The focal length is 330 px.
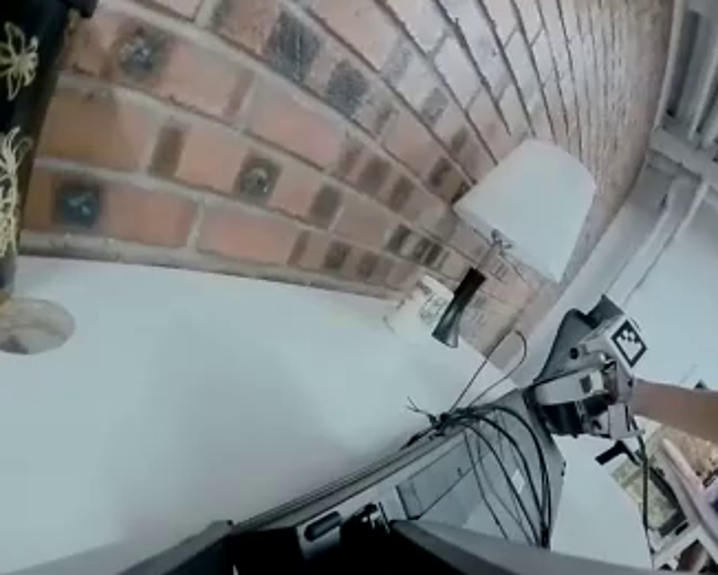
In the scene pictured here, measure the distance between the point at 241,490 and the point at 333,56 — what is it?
0.369 metres

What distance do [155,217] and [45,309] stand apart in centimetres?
13.1

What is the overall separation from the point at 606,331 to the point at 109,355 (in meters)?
0.540

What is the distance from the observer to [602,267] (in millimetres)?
2730

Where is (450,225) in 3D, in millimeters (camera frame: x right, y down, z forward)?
(176, -121, 657)

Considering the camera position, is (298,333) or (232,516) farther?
(298,333)

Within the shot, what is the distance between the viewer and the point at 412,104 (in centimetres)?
41.5

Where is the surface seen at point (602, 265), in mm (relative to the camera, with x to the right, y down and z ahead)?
(2144, -275, 2731)

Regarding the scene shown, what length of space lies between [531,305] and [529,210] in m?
1.662

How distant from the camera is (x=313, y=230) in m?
0.416

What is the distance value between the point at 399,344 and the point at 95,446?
0.386 metres

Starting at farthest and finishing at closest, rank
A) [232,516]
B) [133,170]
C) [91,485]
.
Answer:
1. [133,170]
2. [232,516]
3. [91,485]

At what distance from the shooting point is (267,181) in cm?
33.4

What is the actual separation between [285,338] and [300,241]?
154mm

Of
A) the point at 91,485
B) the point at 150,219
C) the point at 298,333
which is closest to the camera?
the point at 91,485

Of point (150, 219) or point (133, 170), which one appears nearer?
point (133, 170)

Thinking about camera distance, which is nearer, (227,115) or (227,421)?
(227,421)

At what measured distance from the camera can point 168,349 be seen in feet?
0.650

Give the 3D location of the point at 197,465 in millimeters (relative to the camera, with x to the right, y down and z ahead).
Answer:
(-79, 86, 135)

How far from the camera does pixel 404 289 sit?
2.198ft

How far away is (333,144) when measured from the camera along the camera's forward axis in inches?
14.45

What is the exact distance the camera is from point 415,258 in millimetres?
637

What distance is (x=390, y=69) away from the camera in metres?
0.360
